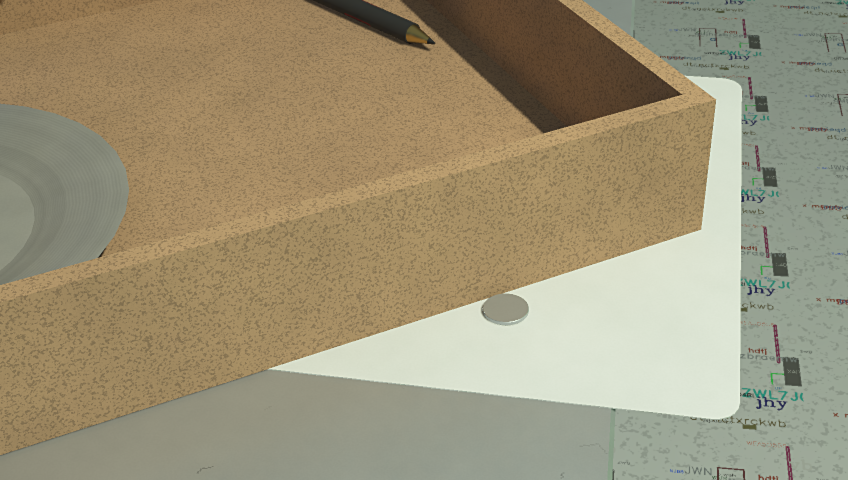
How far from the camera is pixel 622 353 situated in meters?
0.579

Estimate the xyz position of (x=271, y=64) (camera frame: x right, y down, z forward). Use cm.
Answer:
(-9.4, -10.9, 80.5)

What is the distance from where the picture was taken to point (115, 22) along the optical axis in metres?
0.859

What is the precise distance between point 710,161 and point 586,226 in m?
0.123

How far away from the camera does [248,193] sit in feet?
2.257

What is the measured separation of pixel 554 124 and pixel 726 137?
96mm

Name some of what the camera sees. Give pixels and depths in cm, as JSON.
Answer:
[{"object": "coin", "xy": [505, 309], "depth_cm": 60.4}]

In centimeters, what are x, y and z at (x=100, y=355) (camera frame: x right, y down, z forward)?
(-13.3, 4.8, 53.5)

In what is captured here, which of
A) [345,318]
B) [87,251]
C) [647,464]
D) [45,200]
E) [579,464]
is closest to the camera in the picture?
[579,464]

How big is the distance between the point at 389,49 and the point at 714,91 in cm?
20.2

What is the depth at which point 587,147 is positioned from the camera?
23.27 inches

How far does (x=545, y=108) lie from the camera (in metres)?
0.751

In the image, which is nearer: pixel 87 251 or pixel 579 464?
pixel 579 464

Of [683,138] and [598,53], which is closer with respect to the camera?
[683,138]

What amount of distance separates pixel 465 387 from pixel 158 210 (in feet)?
0.685

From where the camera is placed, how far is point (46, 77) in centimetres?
80.0

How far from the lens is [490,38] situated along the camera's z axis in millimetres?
795

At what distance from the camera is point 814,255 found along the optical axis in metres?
1.866
